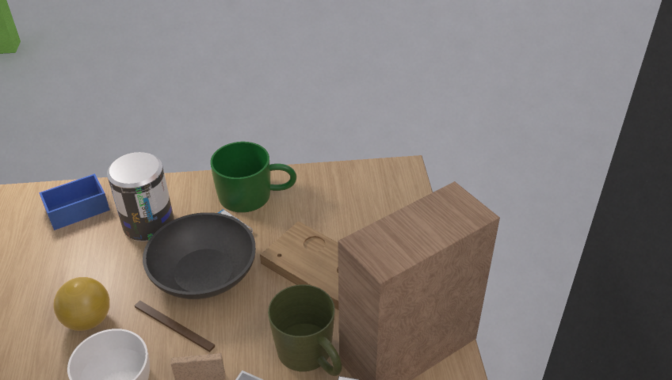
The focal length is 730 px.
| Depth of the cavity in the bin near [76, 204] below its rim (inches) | 1.2 |
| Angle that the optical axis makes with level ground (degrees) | 42 |
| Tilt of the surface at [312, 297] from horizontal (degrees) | 86 |
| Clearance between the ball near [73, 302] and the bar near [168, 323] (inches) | 1.3 |
